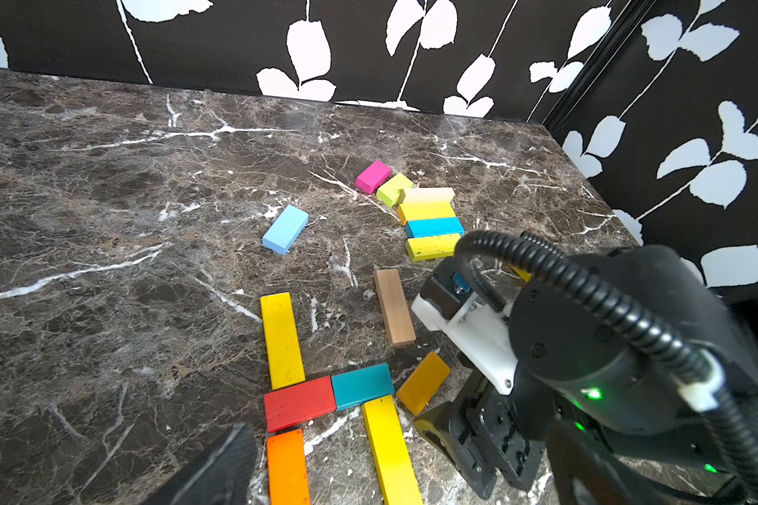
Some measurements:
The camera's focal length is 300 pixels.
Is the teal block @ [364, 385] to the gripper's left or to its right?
Left

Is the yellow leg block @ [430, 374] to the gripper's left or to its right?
Right

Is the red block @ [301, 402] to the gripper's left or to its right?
Left

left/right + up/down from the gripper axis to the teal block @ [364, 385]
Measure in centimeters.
Left: 3.2 centimeters, then down: 15.1 centimeters

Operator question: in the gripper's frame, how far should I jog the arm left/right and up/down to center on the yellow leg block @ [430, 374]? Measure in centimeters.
Right: 3.6 centimeters, then down: 16.2 centimeters

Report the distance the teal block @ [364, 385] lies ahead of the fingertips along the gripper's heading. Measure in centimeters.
15.5 centimeters

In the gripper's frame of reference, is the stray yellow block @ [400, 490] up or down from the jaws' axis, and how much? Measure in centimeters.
Down: 19.9 centimeters

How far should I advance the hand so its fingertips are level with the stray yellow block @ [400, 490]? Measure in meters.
0.090 meters

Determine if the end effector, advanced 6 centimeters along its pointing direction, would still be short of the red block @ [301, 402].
Yes

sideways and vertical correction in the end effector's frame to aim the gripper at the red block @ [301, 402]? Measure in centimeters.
Left: 8.7 centimeters, then down: 14.3 centimeters

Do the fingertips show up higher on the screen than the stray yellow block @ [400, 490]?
Yes

